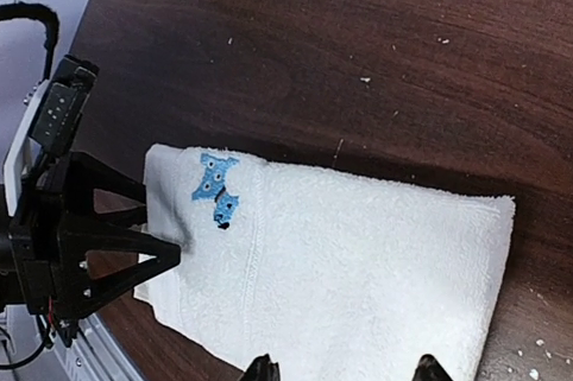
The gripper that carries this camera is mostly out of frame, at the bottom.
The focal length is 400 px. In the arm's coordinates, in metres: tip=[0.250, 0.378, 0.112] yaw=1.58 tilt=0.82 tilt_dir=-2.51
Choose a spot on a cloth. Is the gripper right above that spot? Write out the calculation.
Cloth: pixel (344, 274)
Spot straight below the gripper: (442, 321)
Offset right in the picture ≈ -0.048 m
Offset up in the picture ≈ 0.021 m
Picture right, in the arm's axes = (cos(yaw), sin(yaw)) = (cos(1.58), sin(1.58)) = (-0.009, 1.000)
Picture up, in the arm's axes = (-sin(yaw), cos(yaw)) = (-1.000, -0.009)
Move = offset right × picture right + offset up × picture up = -0.048 × (-0.009, 1.000) + 0.021 × (-1.000, -0.009) = (-0.021, -0.048) m
Target = tip + move = (0.250, 0.378) + (-0.021, -0.048) = (0.229, 0.330) m
Distance to move = √((-0.021)² + (-0.048)²) = 0.052 m
Lined up (within 0.02 m)? 0.052 ≥ 0.02, so no
